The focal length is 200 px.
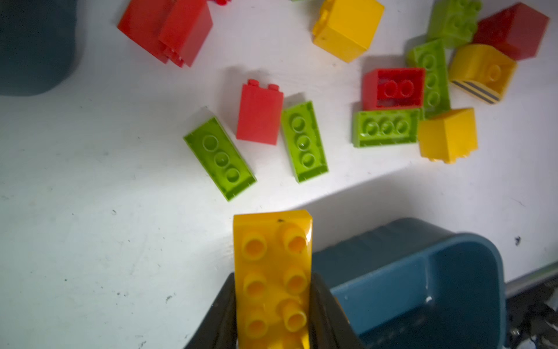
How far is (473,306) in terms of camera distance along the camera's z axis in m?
0.20

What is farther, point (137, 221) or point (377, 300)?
point (377, 300)

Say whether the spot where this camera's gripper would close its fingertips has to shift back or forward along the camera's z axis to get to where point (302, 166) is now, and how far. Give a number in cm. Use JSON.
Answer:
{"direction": "forward", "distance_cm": 9.1}

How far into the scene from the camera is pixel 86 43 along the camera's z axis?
150mm

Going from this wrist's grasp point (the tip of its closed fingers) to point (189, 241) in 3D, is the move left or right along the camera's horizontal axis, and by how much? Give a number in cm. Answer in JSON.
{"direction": "left", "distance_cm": 8.3}

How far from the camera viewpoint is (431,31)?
186mm

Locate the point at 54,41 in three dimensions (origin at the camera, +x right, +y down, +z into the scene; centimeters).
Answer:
(-14.5, -8.0, 12.8)

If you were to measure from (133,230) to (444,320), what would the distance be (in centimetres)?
35.3

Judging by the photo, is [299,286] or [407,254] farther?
[407,254]

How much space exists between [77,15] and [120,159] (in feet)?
0.34

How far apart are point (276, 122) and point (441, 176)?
20.5 cm

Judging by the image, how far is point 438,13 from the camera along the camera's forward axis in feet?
0.59

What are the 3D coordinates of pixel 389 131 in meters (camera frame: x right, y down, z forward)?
(0.112, -0.038, 0.191)

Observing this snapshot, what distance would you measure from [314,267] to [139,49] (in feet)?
0.75

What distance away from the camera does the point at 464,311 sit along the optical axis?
0.21 metres

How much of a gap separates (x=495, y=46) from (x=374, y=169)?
5.76 inches

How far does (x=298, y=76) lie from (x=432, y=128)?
0.14 metres

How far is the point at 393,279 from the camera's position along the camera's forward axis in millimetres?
235

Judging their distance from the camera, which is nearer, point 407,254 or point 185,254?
point 407,254

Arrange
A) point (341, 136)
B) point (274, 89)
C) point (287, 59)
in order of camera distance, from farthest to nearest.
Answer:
point (341, 136) > point (287, 59) > point (274, 89)

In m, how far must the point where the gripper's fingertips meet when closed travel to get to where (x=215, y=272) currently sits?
0.13

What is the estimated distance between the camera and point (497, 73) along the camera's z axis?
18.6 centimetres

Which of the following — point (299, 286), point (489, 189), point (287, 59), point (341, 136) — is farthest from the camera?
point (489, 189)

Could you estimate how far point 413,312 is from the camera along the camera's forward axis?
0.25m

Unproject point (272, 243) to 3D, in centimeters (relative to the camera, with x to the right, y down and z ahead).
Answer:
(-0.1, 2.7, 7.8)

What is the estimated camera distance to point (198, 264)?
0.641 feet

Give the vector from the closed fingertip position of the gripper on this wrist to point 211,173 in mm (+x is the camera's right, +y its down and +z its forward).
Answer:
(-54, -50, 76)
